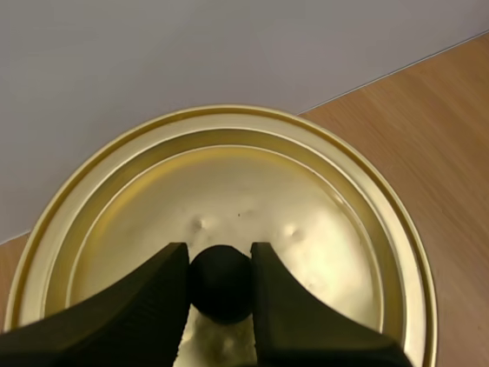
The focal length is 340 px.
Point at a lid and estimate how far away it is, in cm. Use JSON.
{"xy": [237, 176], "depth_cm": 16.3}
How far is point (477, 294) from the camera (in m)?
0.35
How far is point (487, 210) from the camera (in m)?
0.40
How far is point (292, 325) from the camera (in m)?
0.06
